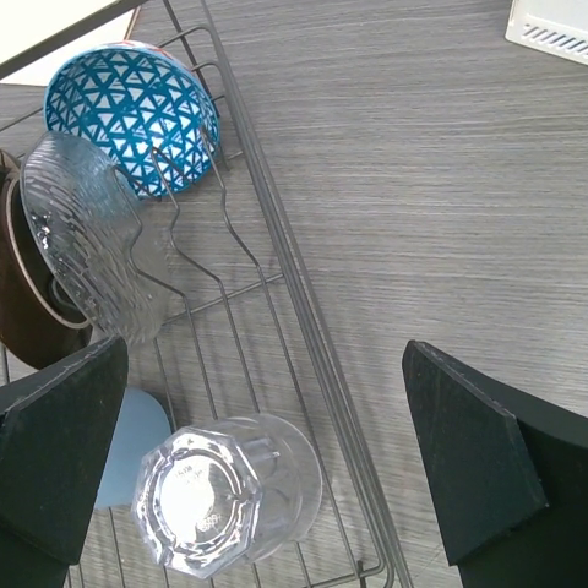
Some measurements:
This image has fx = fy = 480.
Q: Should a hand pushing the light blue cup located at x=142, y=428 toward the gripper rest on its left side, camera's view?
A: yes
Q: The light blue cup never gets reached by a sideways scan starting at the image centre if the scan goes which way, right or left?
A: right
